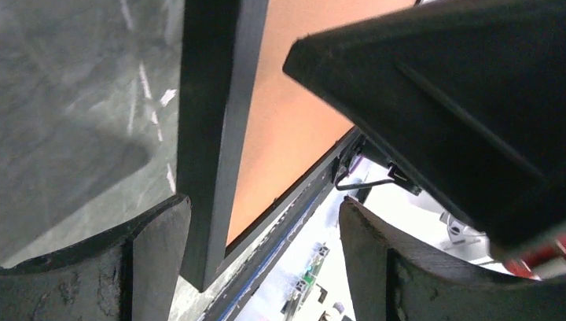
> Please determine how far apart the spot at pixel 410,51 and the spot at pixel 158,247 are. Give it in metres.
Looks like 0.095m.
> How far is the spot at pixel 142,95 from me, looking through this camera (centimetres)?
The camera is 13.3cm from the spot at pixel 142,95.
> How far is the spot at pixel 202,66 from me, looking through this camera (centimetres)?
The spot at pixel 202,66 sits about 13.8cm away.
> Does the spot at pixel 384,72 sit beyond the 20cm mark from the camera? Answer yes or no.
no
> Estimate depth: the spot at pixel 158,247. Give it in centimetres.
10.8cm or so.
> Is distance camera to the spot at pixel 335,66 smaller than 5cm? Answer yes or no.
no
